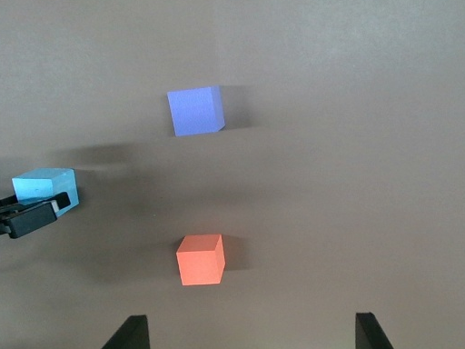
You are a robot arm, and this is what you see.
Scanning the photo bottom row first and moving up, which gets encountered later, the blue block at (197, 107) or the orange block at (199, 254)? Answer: The blue block.
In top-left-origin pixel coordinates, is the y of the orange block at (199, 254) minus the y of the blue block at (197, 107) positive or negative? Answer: Positive.
